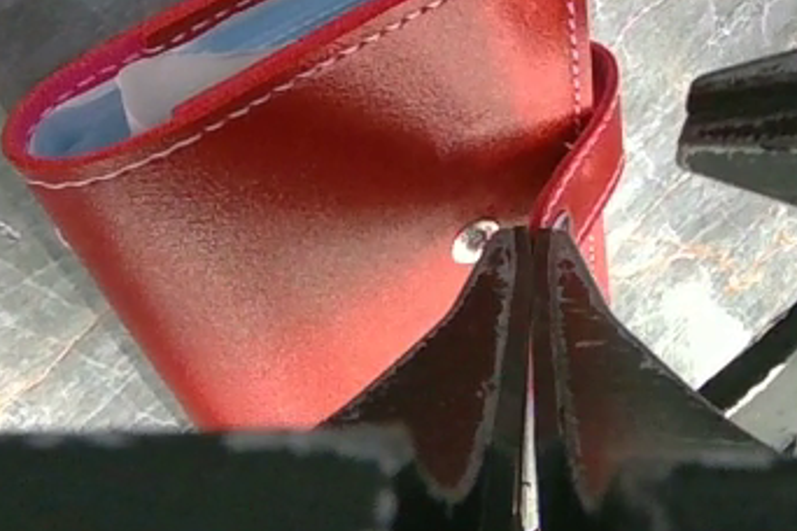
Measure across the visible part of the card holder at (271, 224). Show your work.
Real size ≈ 7.3 cm
Edges: (101, 287), (587, 44)
Size in pixels = √((587 − 101)² + (287 − 44)²) = 543 px
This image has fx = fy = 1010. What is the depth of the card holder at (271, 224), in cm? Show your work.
Distance from the camera = focal length × real size / size in pixels = 1010 × 7.3 / 543 = 13.6 cm
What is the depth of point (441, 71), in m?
0.13
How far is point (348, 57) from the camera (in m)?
0.12
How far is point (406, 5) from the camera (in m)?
0.12
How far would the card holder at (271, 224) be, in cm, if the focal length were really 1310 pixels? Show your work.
Distance from the camera = focal length × real size / size in pixels = 1310 × 7.3 / 543 = 17.6 cm
